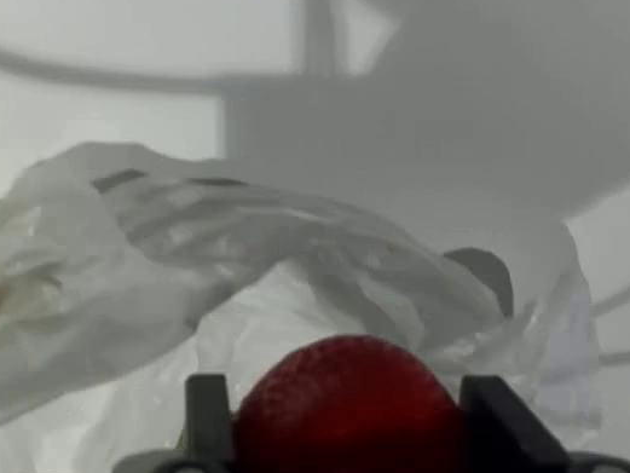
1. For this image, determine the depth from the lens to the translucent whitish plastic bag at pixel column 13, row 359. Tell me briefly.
Roughly 0.234 m.
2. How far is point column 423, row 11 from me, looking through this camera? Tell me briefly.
Estimated at 0.308 m.
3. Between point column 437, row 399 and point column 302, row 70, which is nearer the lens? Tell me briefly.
Closer: point column 437, row 399
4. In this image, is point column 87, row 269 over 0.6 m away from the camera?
No.
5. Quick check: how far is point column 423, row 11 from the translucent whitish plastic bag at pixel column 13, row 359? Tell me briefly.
Looks like 0.175 m.
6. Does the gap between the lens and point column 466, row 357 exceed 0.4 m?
No.
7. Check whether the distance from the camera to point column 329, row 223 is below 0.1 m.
No.
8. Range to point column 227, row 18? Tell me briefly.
Somewhere near 0.290 m.
